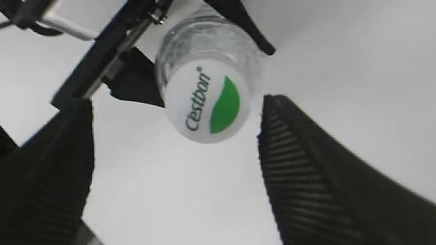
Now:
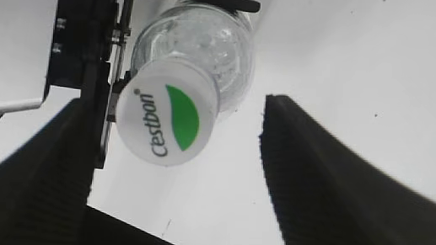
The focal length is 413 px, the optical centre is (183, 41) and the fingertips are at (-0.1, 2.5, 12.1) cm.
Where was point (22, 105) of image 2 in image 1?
[79, 31]
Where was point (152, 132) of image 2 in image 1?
[193, 107]
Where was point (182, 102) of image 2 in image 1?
[231, 95]
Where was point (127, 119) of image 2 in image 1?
[179, 86]
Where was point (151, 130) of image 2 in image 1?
[194, 105]
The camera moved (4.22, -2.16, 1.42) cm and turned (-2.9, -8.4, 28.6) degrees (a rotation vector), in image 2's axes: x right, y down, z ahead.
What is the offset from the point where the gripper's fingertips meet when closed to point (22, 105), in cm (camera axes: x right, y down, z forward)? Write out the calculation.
In image 1: (79, 31)
Lens distortion: small
Corrected for the turn = (79, 31) rotated by (2.9, 8.4, -28.6) degrees = (142, 47)
Parallax in x = 142 - 22 = 120 px
Pixels from centre = 142 - 183 = -41 px
Depth = (focal length × move right - pixels from centre × move ahead) / parallax = (413 × 4.22 - (-41) × 1.42) / 120 = (1742.86 - (-58.22)) / 120 = 1801.08 / 120 = 15.0 cm
Right of the camera = (x - centre x) × depth / focal length = (22 - 183) × 15.0 / 413 = -5.8 cm
Down from the camera = (y - centre y) × depth / focal length = (105 - 41) × 15.0 / 413 = 2.3 cm
Offset = (right, down, depth) - fingertips = (-5.8, 2.3, 15.0) - (-0.1, 2.5, 12.1) = (-5.7, -0.2, 2.9) cm
Between the fingers? no
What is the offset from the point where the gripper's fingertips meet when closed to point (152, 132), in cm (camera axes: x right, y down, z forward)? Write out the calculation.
In image 1: (193, 107)
Lens distortion: small
Corrected for the turn = (193, 107) rotated by (2.9, 8.4, -28.6) degrees = (277, 60)
Parallax in x = 277 - 152 = 125 px
Pixels from centre = 277 - 183 = 94 px
Depth = (focal length × move right - pixels from centre × move ahead) / parallax = (413 × 4.22 - 94 × 1.42) / 125 = (1742.86 - 133.48) / 125 = 1609.38 / 125 = 12.9 cm
Right of the camera = (x - centre x) × depth / focal length = (152 - 183) × 12.9 / 413 = -1.0 cm
Down from the camera = (y - centre y) × depth / focal length = (132 - 41) × 12.9 / 413 = 2.8 cm
Offset = (right, down, depth) - fingertips = (-1.0, 2.8, 12.9) - (-0.1, 2.5, 12.1) = (-0.9, 0.3, 0.8) cm
Between the fingers? maybe
